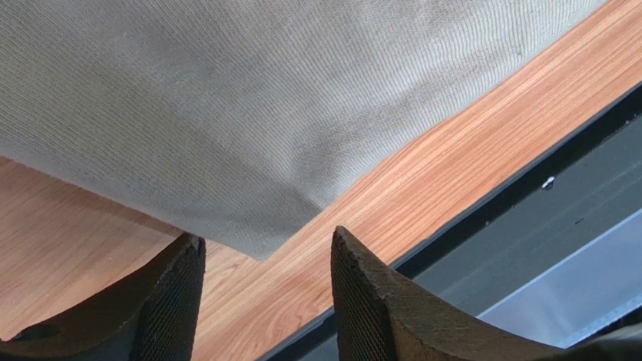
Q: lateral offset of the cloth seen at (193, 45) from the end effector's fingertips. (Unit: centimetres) 1.4 cm to the left
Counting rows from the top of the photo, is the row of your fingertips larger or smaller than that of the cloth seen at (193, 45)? larger
